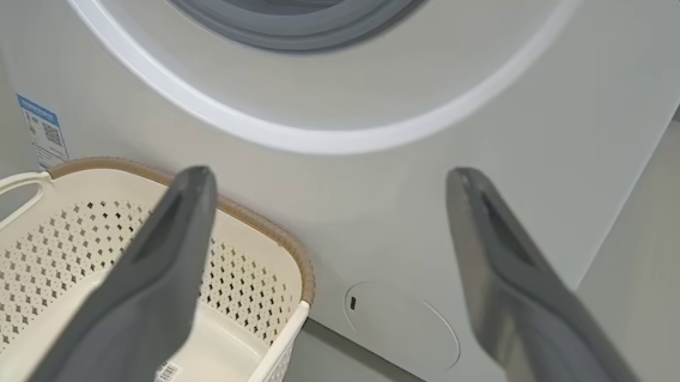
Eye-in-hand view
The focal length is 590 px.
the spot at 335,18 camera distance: 0.400 metres
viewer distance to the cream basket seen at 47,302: 0.574 metres
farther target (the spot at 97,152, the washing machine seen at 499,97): The spot at 97,152
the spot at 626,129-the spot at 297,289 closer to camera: The spot at 626,129
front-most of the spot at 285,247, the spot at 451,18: The spot at 451,18
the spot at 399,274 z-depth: 0.488 metres
